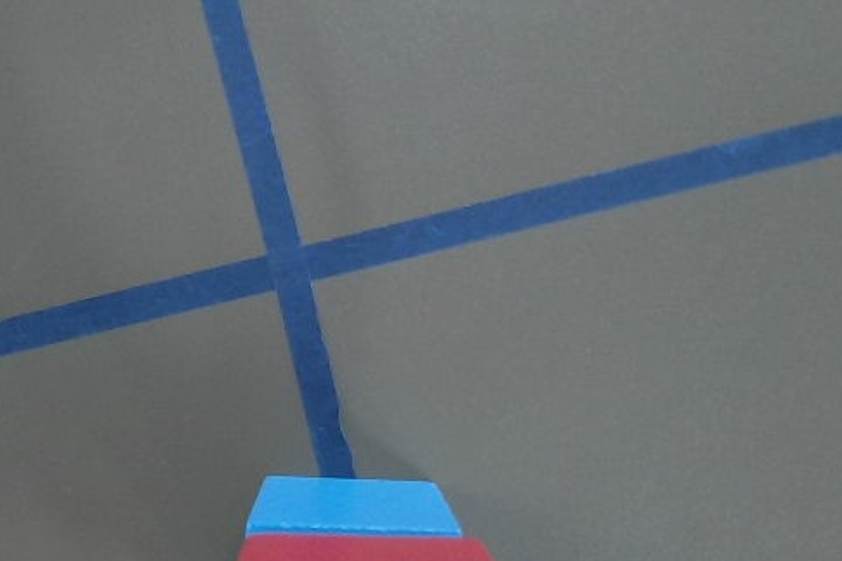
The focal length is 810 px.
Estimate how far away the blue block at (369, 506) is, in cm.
20.0
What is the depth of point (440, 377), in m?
0.225
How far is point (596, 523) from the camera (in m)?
0.226
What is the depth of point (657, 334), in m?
0.222
